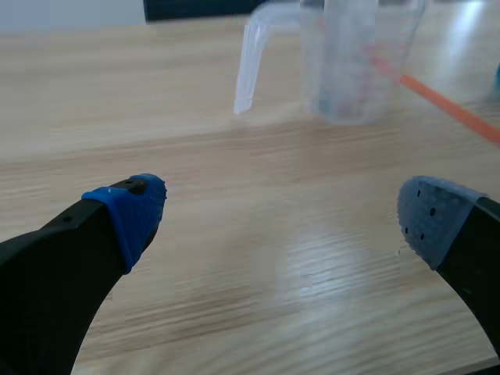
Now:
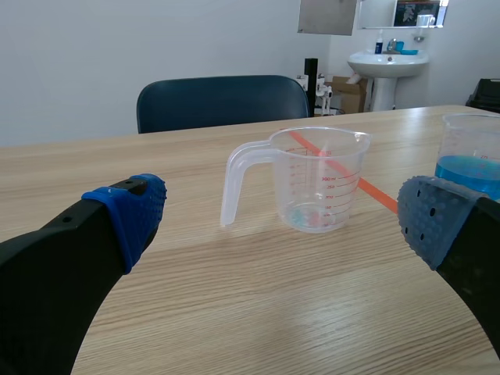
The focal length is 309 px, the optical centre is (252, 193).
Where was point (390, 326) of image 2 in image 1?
hidden
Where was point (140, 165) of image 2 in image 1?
[148, 54]
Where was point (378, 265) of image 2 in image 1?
[417, 162]
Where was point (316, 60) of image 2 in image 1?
out of view
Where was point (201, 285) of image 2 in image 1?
[212, 174]
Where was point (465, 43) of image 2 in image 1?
out of view
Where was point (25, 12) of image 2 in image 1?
out of view
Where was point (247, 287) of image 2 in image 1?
[263, 177]
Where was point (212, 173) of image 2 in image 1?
[229, 64]
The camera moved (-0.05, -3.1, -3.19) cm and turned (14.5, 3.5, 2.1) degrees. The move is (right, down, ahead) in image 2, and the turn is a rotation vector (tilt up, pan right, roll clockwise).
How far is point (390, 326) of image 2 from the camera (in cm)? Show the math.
Match in image 1: hidden, so can't triangulate
Depth ≈ 20.9 cm
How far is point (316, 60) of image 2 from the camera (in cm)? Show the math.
Match in image 1: out of view, so can't triangulate
Depth ≈ 185.8 cm
